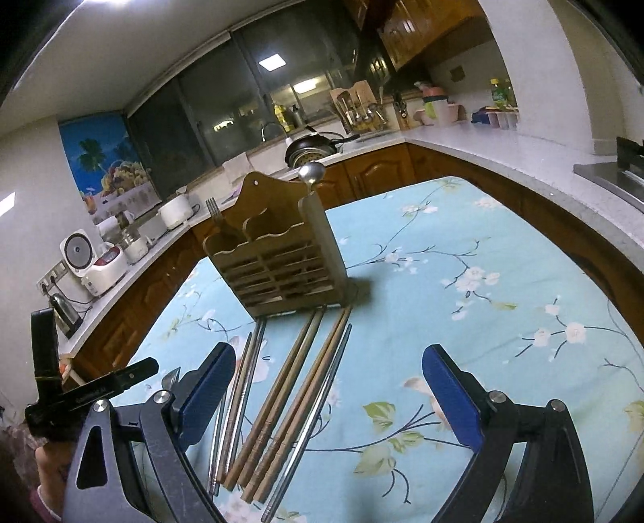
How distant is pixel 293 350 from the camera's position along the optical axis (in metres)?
0.27

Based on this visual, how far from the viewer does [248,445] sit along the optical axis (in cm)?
18.2

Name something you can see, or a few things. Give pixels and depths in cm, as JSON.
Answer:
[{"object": "round silver spoon", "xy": [312, 172], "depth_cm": 28.4}, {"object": "slatted light wooden utensil holder", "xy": [278, 266], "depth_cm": 28.3}, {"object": "brown wooden chopsticks", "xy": [306, 394], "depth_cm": 21.5}]

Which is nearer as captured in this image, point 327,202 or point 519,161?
point 519,161

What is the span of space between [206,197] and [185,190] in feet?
0.72

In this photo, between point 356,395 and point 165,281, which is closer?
point 356,395

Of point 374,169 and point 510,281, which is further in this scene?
point 374,169

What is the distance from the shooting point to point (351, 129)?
1387mm

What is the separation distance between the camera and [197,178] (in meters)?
1.79

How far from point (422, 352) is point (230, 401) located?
0.682 feet

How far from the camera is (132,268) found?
1090 millimetres

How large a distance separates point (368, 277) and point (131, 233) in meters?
1.58

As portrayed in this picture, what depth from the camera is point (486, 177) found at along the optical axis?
46.7cm

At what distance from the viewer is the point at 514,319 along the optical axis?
7.19 inches

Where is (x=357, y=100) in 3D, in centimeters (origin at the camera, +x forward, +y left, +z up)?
(127.1, -19.4, 110.5)

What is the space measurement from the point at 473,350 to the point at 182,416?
21.3 centimetres

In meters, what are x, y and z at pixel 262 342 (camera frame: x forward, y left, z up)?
(0.302, 0.082, -0.085)

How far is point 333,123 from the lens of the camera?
145.5 cm
